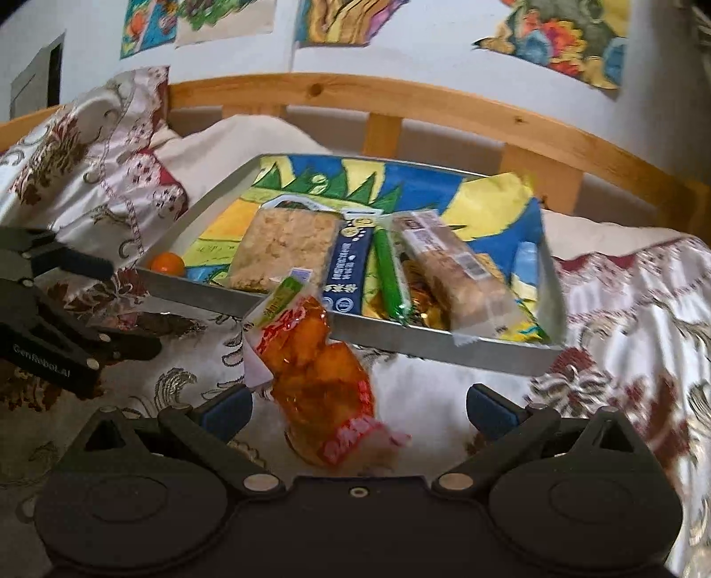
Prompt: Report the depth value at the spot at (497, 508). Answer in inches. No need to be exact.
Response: 2 in

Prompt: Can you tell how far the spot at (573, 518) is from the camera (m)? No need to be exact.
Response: 0.04 m

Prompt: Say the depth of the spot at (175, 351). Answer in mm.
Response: 210 mm

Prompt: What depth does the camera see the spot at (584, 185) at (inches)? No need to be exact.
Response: 14 in

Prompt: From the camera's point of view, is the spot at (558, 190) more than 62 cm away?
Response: no

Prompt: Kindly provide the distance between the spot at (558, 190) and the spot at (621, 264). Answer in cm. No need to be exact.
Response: 15 cm

